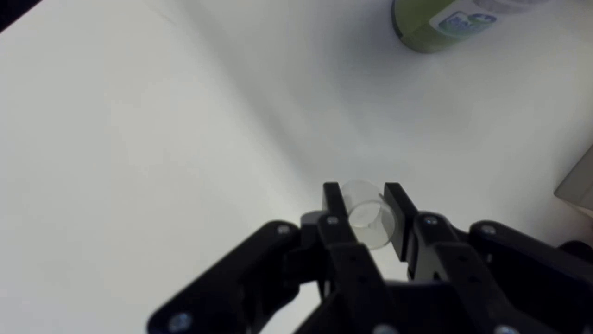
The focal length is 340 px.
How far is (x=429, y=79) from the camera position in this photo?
0.236m

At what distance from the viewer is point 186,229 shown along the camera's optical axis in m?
0.266

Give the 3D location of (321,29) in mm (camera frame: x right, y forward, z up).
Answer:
(15, 233, 95)

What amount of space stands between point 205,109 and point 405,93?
14.3cm

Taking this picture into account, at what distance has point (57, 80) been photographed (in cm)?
24.6

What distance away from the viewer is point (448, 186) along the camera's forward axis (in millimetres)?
251

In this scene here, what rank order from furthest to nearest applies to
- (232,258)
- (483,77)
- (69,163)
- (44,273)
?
(44,273) → (69,163) → (483,77) → (232,258)

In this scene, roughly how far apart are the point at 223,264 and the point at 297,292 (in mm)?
36

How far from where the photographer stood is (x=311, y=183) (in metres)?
0.254

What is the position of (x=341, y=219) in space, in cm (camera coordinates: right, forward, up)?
(1.6, 12.8, -1.9)

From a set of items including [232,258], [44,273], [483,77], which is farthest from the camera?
[44,273]

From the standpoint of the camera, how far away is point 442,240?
11.3 cm

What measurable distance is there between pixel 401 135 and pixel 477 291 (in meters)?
0.173

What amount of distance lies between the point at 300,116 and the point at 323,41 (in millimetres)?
54

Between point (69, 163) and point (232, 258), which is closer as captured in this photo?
point (232, 258)

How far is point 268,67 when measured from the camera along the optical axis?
0.784ft

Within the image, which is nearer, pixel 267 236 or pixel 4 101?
pixel 267 236

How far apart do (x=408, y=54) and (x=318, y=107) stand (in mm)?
71

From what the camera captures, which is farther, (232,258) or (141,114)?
(141,114)

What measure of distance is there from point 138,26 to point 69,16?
0.157 feet

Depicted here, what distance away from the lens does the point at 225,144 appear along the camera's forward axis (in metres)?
0.251

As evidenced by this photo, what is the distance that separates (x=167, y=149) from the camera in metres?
0.253

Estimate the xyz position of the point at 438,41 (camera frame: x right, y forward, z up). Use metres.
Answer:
(0.081, 0.197, 0.074)
